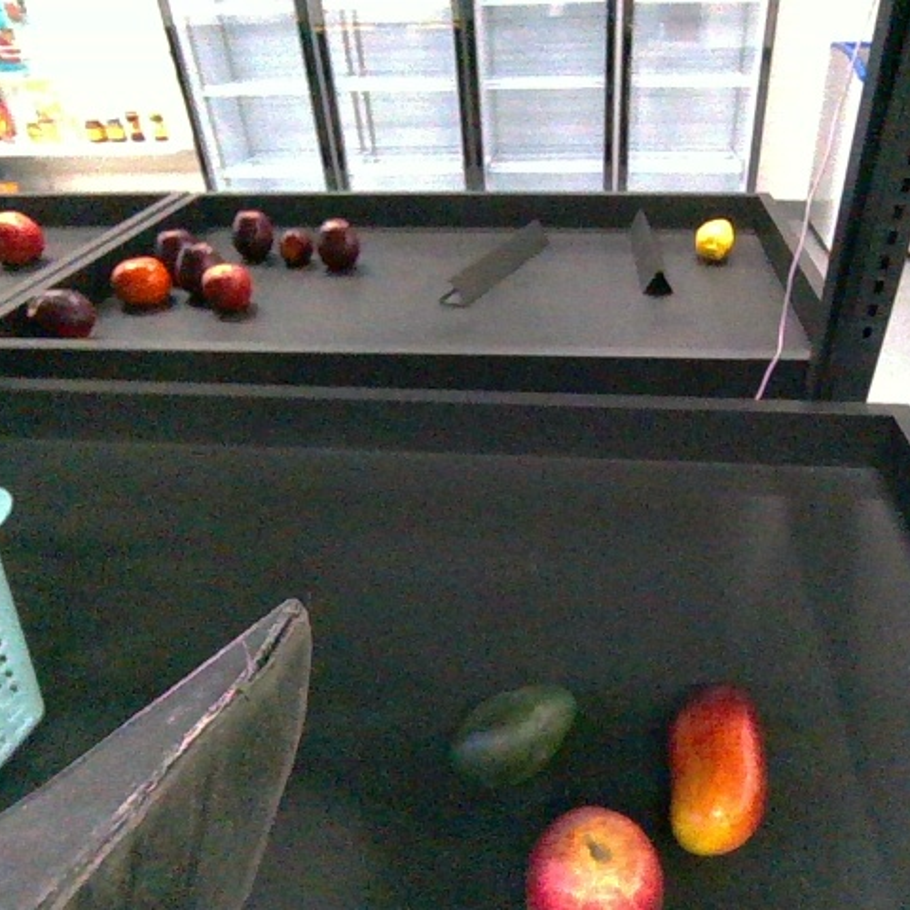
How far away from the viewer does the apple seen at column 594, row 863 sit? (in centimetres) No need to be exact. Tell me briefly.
About 41 cm.
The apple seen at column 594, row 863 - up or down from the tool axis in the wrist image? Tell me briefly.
That's a move down.
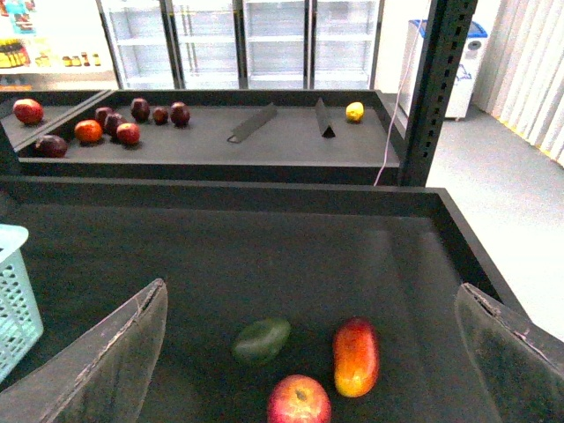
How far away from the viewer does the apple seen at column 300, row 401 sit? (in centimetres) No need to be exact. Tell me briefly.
About 41 cm.
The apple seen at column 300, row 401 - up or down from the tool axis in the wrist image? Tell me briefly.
That's a move down.
